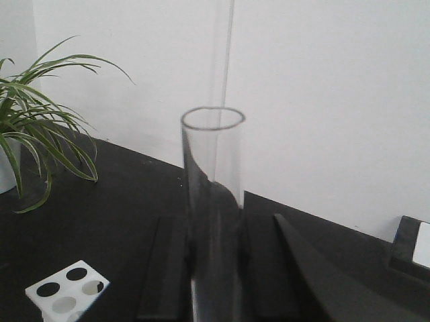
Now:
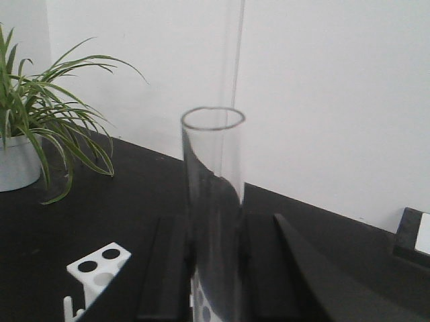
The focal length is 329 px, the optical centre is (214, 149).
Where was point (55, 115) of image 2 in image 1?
[35, 117]
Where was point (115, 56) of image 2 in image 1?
[99, 56]
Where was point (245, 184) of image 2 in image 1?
hidden
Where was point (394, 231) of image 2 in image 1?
[391, 241]
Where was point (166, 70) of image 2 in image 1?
[153, 69]
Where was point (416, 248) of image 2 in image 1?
[414, 260]
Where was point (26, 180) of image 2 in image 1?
[3, 187]
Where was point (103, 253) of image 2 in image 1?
[67, 274]
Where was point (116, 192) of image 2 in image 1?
[98, 199]
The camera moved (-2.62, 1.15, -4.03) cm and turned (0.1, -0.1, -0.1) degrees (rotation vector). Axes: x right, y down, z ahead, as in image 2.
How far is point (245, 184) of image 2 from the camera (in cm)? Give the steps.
In image 1: hidden, so can't triangulate
Estimated depth ≈ 87.7 cm
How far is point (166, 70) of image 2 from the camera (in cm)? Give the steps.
In image 1: (153, 69)
Lens distortion: small
Corrected for the turn = (153, 69) rotated by (-0.1, 0.1, 0.1) degrees = (154, 70)
Parallax in x = 154 − 166 = -12 px
Pixels from centre = 154 − 214 = -60 px
Depth = (focal length × move right − pixels from centre × move ahead) ÷ parallax = (329 × (-2.62) − (-60) × (-4.03)) ÷ (-12) = (-861.98 − 241.8) ÷ (-12) = -1103.78 ÷ (-12) = 92.0 cm
